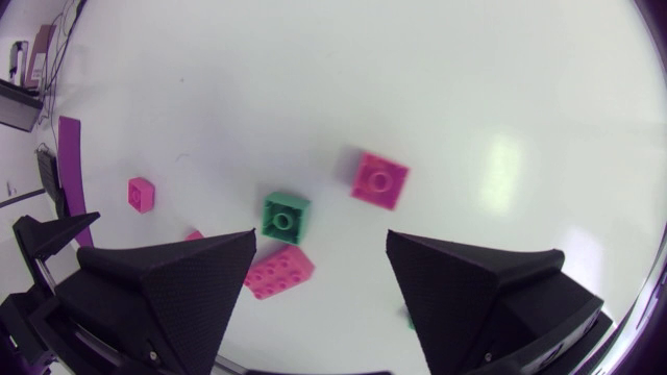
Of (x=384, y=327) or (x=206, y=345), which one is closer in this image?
(x=206, y=345)

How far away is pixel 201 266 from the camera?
0.067m

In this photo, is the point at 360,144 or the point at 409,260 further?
the point at 360,144

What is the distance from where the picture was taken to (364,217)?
7.07 inches

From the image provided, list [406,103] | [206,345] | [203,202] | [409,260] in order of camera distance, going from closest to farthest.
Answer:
[206,345] → [409,260] → [406,103] → [203,202]

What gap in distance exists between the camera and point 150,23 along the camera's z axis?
0.194 metres

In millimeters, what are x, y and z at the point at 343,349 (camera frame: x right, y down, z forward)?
(21, 193, 212)

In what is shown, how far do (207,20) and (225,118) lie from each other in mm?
110

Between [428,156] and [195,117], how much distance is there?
206 millimetres

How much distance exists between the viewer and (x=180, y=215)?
22.2 centimetres

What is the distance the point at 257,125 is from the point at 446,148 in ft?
0.484

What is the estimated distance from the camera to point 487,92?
0.142m

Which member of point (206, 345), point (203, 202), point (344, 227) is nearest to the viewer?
point (206, 345)

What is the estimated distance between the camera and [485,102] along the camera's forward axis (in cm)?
14.4

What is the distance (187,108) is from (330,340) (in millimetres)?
281

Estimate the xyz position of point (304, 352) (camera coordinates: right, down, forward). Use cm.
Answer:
(-2.4, 21.1, 22.5)

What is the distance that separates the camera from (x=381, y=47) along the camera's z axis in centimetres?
15.4

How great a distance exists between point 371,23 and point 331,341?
30.3 centimetres

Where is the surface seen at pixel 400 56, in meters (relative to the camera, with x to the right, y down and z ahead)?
(0.056, -0.087, 0.153)

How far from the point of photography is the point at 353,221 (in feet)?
0.597

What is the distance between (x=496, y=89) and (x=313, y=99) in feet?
0.478

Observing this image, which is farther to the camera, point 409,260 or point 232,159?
point 232,159

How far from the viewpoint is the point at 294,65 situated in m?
0.170
